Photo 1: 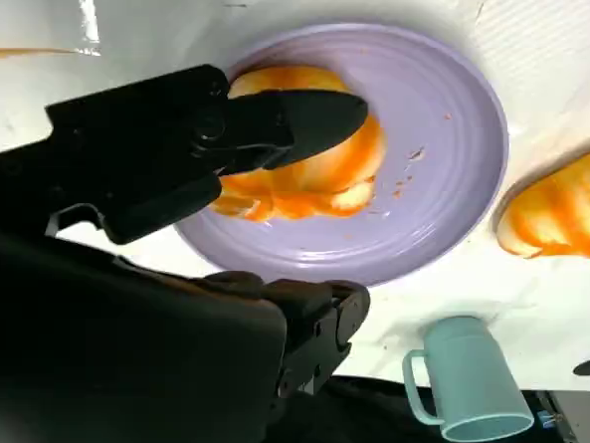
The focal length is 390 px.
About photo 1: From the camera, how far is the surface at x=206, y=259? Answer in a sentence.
It's 25.7 cm away.
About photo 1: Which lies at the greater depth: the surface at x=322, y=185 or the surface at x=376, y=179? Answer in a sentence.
The surface at x=376, y=179 is more distant.
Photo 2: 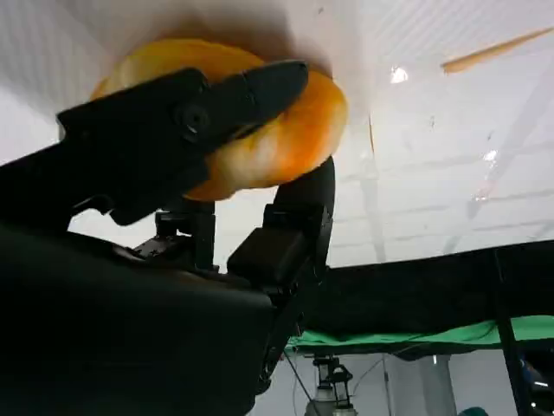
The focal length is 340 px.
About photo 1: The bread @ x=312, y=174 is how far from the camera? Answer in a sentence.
I'd estimate 18.9 cm.
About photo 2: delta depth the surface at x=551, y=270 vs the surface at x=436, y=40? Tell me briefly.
Around 49.3 cm, I think.
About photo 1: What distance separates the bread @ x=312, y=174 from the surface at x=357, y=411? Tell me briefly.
roughly 67.3 cm
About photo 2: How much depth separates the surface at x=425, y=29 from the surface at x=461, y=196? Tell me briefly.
Looks like 14.4 cm.
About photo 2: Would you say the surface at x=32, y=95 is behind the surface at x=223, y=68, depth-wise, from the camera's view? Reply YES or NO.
YES
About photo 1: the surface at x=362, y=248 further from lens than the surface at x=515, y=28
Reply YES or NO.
YES
